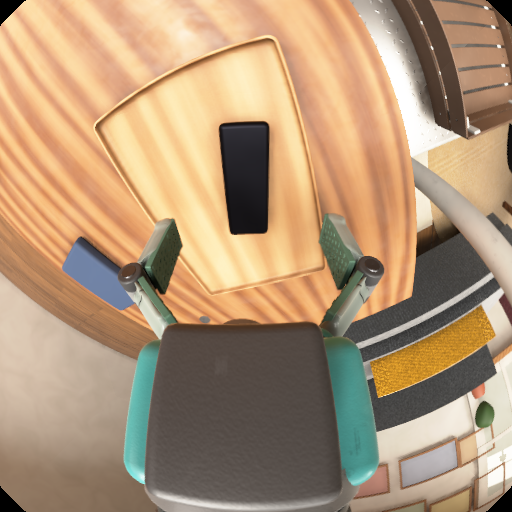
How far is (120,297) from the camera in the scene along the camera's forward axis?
366mm

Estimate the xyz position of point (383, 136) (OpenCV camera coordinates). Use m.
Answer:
(0.157, -0.147, 0.192)

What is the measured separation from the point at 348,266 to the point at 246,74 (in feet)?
0.65

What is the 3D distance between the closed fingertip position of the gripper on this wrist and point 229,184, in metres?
0.10

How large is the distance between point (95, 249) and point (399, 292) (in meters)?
0.68

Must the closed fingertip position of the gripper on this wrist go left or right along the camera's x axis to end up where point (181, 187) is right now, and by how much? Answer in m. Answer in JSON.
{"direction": "left", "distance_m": 0.088}

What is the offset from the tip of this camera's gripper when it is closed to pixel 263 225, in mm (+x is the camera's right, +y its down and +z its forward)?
(13, -19, 118)

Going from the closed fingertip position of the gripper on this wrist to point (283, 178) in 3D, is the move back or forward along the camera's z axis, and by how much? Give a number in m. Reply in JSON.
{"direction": "forward", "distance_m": 0.098}

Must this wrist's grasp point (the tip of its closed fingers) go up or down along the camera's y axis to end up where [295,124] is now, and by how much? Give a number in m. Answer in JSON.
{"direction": "up", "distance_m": 0.121}

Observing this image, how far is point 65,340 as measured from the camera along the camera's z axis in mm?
1605

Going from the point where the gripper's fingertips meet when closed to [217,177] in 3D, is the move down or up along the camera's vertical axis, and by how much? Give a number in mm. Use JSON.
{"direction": "up", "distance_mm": 74}

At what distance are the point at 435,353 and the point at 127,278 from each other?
106.7 centimetres

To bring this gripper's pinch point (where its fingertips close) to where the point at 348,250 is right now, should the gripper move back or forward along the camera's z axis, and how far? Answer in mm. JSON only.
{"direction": "back", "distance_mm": 34}

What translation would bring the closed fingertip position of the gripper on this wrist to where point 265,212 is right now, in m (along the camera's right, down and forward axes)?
(0.015, -0.033, 0.105)

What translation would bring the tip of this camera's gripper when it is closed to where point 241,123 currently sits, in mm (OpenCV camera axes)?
(-10, -107, 33)

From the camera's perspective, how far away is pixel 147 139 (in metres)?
0.19

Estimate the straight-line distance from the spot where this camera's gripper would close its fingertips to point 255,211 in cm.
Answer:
10.8

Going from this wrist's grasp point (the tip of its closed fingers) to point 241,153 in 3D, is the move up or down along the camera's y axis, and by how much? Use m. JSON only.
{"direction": "up", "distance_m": 0.083}

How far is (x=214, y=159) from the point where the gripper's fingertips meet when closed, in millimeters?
127

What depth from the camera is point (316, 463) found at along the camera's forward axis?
1.8 cm
